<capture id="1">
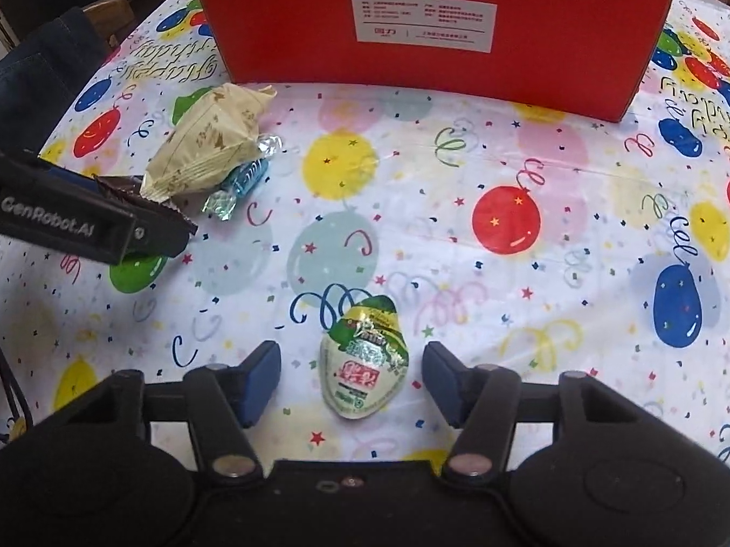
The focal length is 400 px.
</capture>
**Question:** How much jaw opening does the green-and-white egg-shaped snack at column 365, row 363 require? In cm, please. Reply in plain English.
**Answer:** Maybe 3.7 centimeters.

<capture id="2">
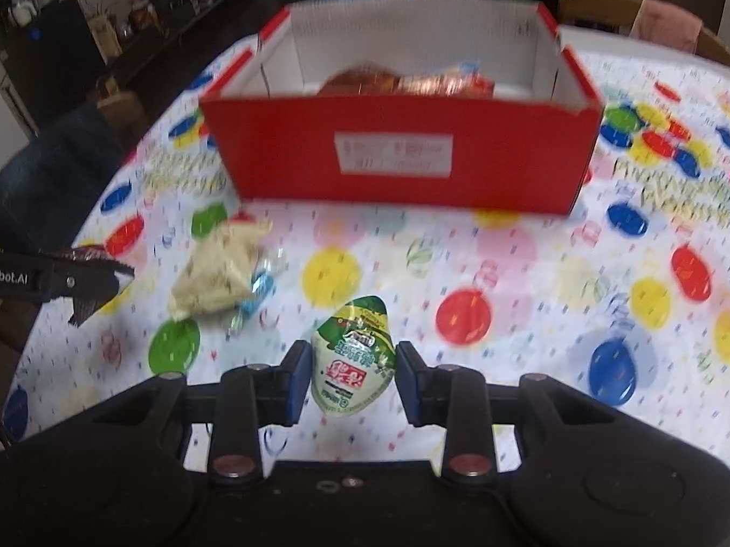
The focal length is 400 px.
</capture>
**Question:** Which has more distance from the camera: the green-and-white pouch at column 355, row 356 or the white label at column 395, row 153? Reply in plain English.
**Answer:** It would be the white label.

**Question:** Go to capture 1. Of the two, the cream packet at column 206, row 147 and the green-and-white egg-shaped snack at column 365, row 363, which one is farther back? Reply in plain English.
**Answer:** The cream packet is the farther one.

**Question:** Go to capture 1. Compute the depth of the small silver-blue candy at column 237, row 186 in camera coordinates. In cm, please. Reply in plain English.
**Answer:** Its depth is about 20.3 centimeters.

